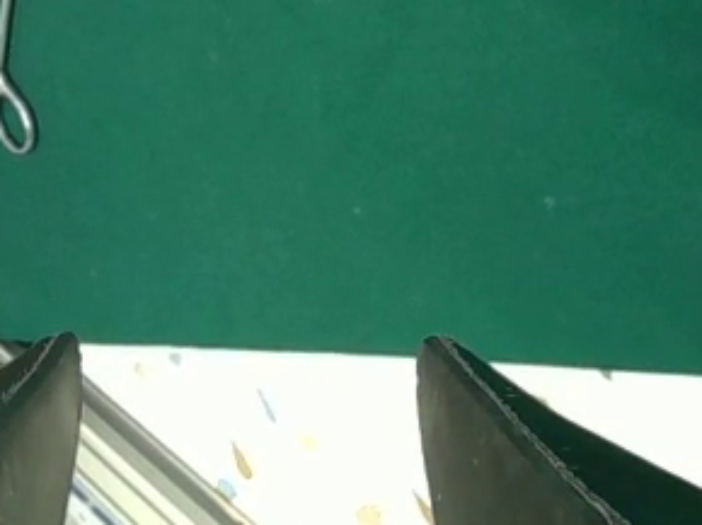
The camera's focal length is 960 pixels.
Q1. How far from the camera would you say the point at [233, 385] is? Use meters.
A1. 0.349 m

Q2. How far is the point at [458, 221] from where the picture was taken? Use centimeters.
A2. 23.5 cm

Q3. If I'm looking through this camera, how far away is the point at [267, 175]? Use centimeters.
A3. 27.8 cm

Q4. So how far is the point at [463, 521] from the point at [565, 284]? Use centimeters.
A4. 11.0 cm

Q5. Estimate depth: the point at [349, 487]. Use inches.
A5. 12.9 in

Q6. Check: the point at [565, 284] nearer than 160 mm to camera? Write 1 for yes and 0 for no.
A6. 0

